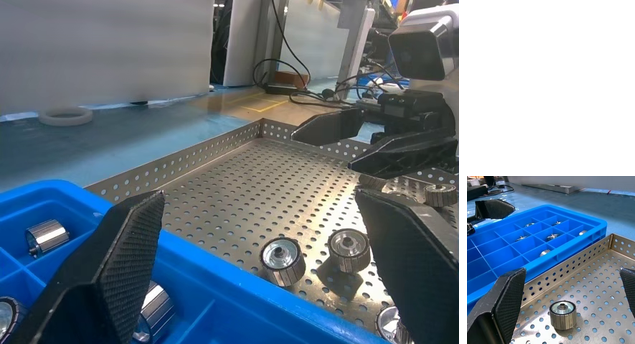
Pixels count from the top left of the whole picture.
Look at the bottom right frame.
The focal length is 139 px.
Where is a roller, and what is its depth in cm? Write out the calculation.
Pixel: (562, 314)
Edges: (550, 316), (576, 314)
Apparent span = sqrt((576 - 550)^2 + (316 - 314)^2) = 26 px
Physical span ≈ 3.3 cm
Depth = focal length * physical span / apparent span = 139 * 3.3 / 26 = 17.6 cm
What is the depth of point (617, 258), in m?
0.286
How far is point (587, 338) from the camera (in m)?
0.173
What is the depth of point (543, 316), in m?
0.198
